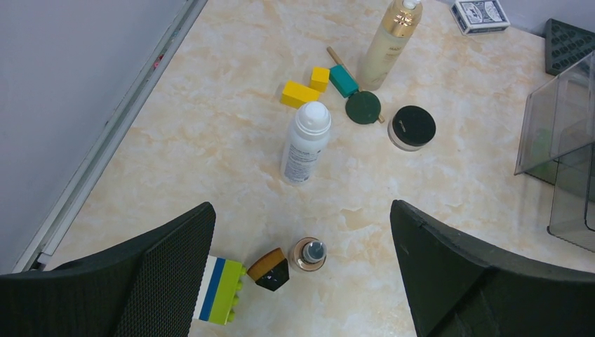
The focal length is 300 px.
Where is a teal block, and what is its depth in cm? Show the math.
Pixel: (343, 79)
Edge pixels: (332, 67), (352, 94)
Span in the image = √((352 - 332)² + (94 - 67)²) = 34 px
Real span ≈ 5.3 cm
Depth = focal length × real span / span in the image = 300 × 5.3 / 34 = 46.8 cm
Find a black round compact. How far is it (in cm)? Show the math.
Pixel: (412, 127)
Edge pixels: (397, 146), (426, 110)
Span in the image = √((426 - 397)² + (146 - 110)²) = 46 px
Real span ≈ 6.8 cm
Depth = focal length × real span / span in the image = 300 × 6.8 / 46 = 44.3 cm
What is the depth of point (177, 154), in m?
0.400
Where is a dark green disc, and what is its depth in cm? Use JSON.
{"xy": [364, 107], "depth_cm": 45.2}
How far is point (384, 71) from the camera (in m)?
0.431
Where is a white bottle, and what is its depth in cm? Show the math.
Pixel: (304, 142)
Edge pixels: (287, 135), (322, 149)
Span in the image = √((322 - 287)² + (149 - 135)²) = 38 px
Real span ≈ 3.8 cm
Depth = focal length × real span / span in the image = 300 × 3.8 / 38 = 30.0 cm
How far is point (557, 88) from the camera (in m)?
0.447
